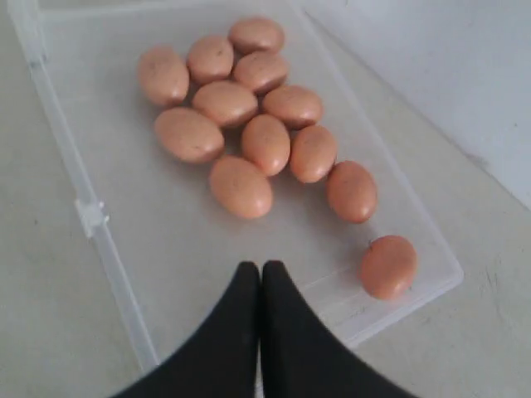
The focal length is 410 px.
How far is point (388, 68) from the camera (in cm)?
45.2
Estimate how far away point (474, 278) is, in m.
0.390
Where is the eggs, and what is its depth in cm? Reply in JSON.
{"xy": [241, 186], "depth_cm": 30.7}
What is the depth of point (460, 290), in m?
0.381
